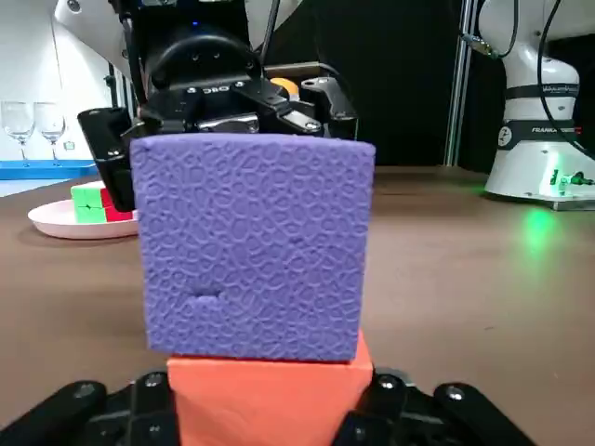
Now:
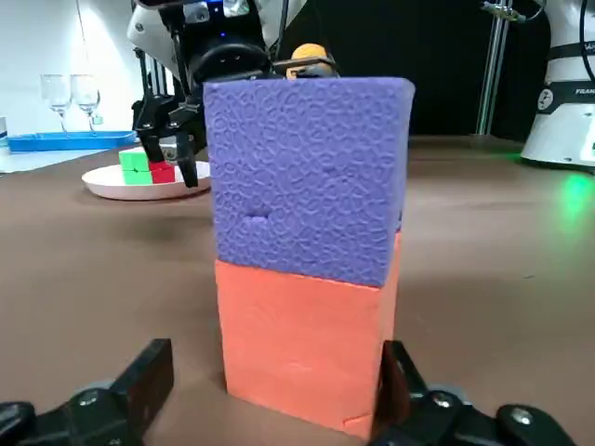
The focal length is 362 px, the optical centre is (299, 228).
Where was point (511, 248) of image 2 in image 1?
[476, 294]
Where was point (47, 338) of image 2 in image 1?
out of view
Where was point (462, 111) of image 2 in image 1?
[430, 143]
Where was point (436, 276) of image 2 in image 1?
[398, 330]
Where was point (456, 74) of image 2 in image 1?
[424, 108]
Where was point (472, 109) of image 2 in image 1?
[440, 141]
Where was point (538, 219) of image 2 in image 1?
[503, 260]
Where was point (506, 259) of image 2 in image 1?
[470, 308]
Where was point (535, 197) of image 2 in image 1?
[499, 234]
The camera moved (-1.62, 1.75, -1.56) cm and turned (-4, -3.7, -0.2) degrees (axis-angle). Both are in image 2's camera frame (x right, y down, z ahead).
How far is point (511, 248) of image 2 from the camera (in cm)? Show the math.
Match in image 1: (476, 294)
Lens distortion: small
Without the rotation = (476, 294) rotated by (4, 3.7, 0.2) degrees = (504, 271)
Disparity in y = 271 - 248 = 23 px
Pixels from centre = 271 - 228 = 43 px
Depth = (focal length · move down - pixels from centre · move ahead) / disparity = (362 · 1.75 - 43 · (-1.56)) / 23 = (633.5 - (-67.08)) / 23 = 700.58 / 23 = 30.5 cm
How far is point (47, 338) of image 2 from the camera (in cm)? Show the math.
Match in image 1: out of view, so can't triangulate
Depth ≈ 18.8 cm
